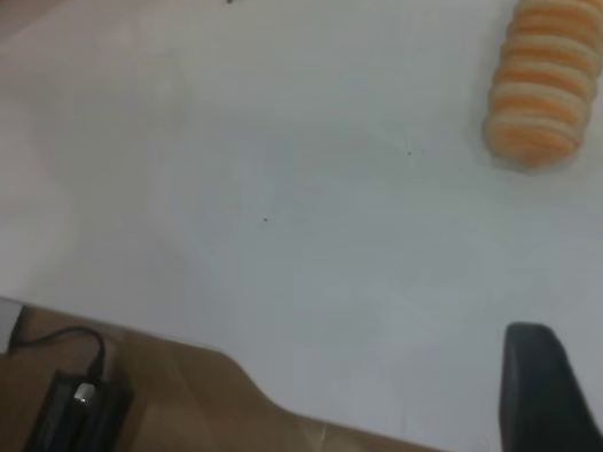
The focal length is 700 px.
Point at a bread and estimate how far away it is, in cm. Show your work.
Location: (549, 76)
Opposite edges: (500, 50), (600, 76)
Size in the image = sqrt((600 - 500)^2 + (76 - 50)^2) = 103 px
Real size: about 6.4 cm
Depth = focal length * real size / size in the image = 700 * 6.4 / 103 = 43.5 cm
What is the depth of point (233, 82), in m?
0.48
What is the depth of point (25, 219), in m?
0.46
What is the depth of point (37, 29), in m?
0.50
